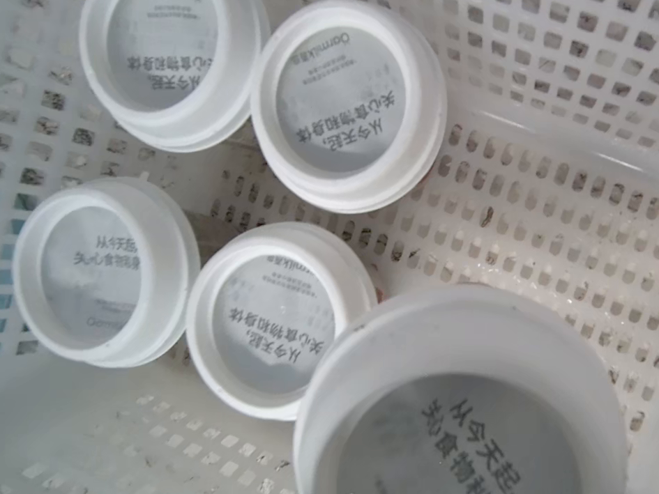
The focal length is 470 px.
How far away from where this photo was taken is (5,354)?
0.226 meters

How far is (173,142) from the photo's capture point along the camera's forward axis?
19.6cm

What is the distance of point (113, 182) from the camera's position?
0.208 m

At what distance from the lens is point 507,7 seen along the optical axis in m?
0.160

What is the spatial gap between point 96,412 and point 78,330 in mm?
65

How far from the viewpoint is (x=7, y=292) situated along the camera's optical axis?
0.220m

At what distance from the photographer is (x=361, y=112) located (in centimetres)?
16.9

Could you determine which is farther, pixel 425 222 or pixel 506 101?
pixel 425 222

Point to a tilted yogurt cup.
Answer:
(459, 471)

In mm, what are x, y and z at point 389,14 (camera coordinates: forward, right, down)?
(162, 22, -73)

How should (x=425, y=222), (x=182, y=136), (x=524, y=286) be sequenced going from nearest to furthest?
(x=182, y=136) → (x=524, y=286) → (x=425, y=222)

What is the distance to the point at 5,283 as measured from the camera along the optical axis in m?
0.218

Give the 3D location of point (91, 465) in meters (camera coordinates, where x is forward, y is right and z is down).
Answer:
(0.235, -0.098, 0.089)

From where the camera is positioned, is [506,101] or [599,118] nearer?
[599,118]

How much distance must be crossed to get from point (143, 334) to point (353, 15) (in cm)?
13.0

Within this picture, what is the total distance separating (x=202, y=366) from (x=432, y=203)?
12.5 centimetres

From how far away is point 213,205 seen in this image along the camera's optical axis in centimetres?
27.8

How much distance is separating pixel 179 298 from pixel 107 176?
0.218ft
